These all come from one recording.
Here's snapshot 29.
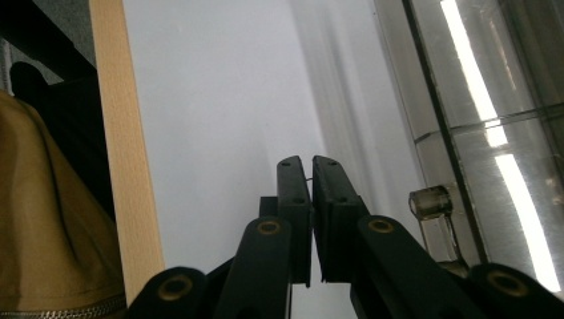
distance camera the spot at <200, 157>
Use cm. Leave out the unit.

15.1

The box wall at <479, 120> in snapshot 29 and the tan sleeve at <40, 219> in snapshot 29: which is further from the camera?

tan sleeve

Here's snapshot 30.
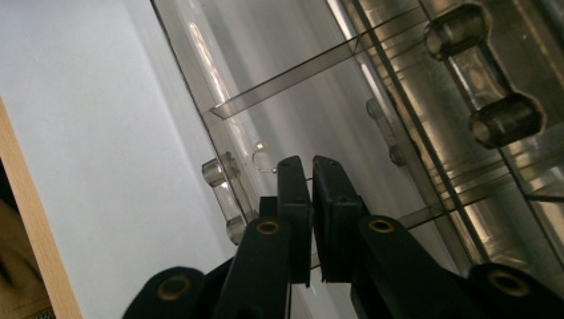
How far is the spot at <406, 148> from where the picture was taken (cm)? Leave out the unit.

15.2

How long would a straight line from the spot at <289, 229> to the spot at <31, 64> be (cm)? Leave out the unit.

20.2

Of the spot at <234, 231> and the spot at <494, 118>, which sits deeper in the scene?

spot at <234, 231>

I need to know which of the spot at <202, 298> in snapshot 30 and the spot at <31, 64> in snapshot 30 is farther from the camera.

spot at <31, 64> in snapshot 30

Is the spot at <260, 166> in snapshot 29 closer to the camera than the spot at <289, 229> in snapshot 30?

no

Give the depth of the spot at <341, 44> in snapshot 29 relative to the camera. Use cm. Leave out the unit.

15.6

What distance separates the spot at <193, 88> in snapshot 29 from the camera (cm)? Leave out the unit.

15.6

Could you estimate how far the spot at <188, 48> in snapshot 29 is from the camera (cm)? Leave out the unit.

15.9

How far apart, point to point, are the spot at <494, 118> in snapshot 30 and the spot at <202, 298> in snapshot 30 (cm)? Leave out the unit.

7.5

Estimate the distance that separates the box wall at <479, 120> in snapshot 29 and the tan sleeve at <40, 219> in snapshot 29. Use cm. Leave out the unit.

26.5

